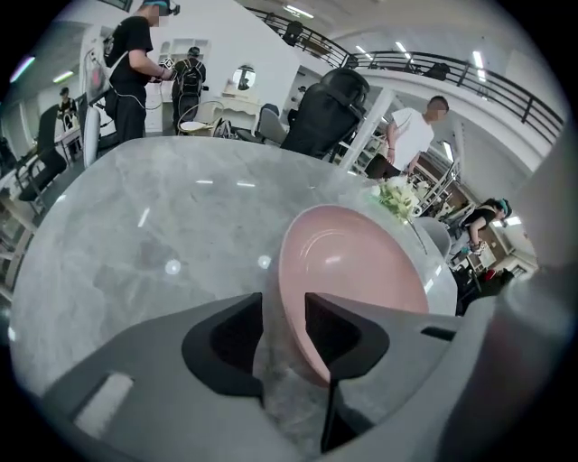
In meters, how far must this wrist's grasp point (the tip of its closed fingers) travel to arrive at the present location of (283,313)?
0.037

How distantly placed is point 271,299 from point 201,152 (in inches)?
12.92

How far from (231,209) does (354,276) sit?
0.194 metres

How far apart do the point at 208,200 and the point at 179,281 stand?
0.385 feet

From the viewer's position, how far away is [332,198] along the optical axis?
31.4 cm

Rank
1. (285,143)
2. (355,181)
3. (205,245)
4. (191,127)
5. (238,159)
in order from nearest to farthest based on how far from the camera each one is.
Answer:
(205,245) < (238,159) < (355,181) < (285,143) < (191,127)

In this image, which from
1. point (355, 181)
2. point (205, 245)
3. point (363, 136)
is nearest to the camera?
point (205, 245)

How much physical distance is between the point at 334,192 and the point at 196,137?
0.420m

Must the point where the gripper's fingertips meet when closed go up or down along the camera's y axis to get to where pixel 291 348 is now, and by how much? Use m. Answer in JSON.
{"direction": "down", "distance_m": 0.058}

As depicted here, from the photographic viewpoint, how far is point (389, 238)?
0.654 ft

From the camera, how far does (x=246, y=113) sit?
2.222m

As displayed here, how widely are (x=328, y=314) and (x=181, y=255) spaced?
14.2 centimetres

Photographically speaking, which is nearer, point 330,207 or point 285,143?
point 330,207

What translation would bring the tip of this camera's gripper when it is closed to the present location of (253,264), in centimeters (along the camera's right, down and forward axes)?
(-4.5, -1.3, 3.4)

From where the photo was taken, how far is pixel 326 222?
186mm

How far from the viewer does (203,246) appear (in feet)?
0.440

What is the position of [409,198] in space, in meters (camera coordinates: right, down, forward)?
(0.445, -0.110, 0.392)

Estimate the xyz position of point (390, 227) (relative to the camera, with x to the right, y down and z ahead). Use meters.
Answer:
(0.296, -0.001, 0.336)

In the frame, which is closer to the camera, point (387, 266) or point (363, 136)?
point (387, 266)

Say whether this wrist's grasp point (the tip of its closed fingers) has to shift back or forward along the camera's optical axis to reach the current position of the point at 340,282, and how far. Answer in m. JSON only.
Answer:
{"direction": "forward", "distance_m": 0.048}

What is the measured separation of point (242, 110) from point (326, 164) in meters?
2.865

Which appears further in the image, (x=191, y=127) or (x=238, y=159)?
(x=191, y=127)

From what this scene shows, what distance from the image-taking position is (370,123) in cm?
234.4

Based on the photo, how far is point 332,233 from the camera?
19.0 centimetres

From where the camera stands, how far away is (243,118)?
7.539ft

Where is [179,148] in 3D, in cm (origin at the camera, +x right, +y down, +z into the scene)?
(-25.5, -18.9, 24.4)

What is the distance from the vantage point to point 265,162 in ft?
1.037
